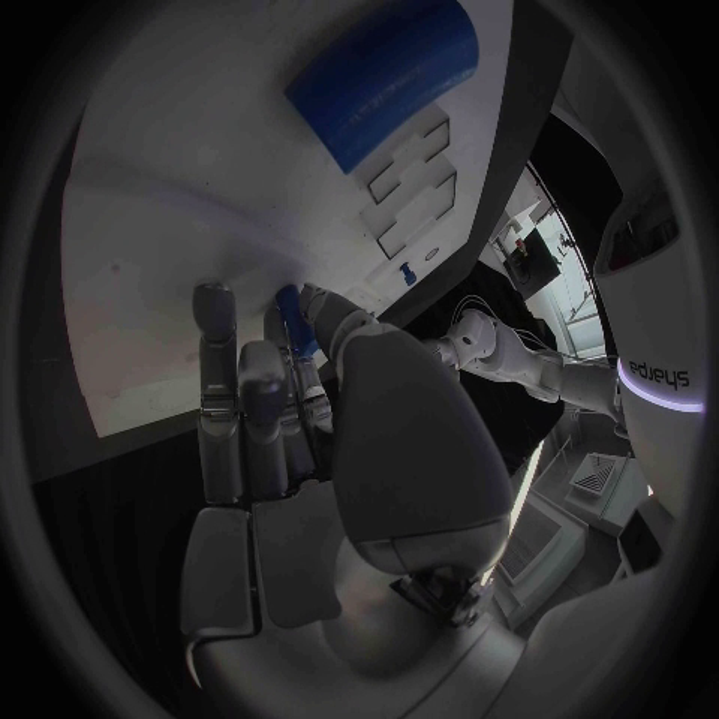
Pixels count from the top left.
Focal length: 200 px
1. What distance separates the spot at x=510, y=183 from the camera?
19.4 cm
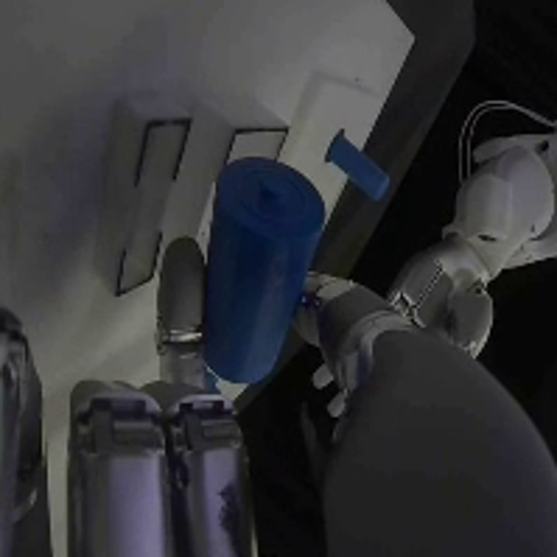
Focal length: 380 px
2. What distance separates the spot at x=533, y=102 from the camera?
101.5 cm
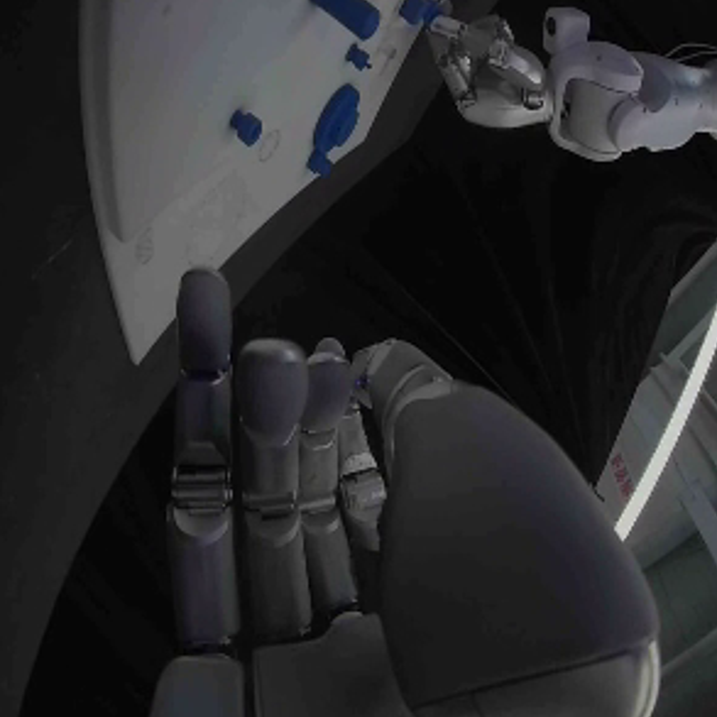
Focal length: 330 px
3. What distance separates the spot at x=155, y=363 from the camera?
28.0 cm
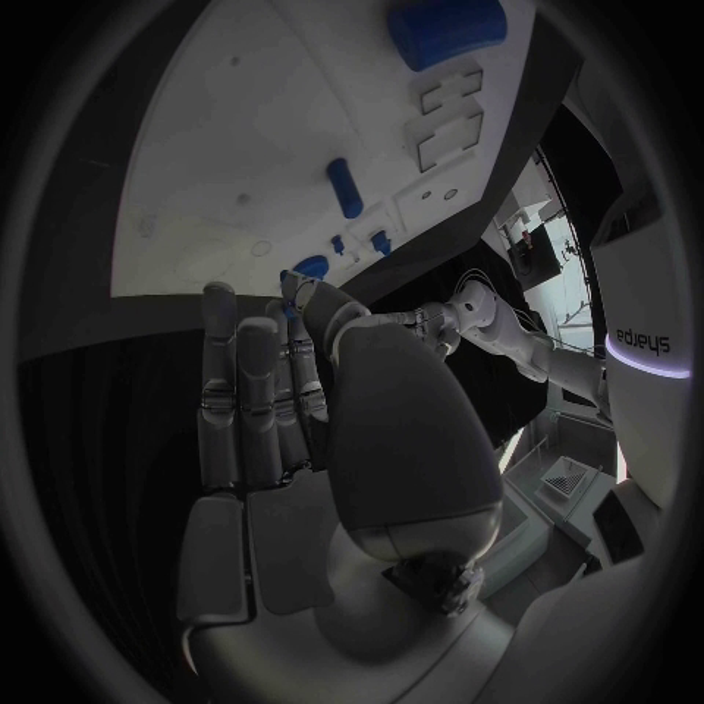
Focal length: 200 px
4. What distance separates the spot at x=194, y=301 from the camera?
19.9 cm
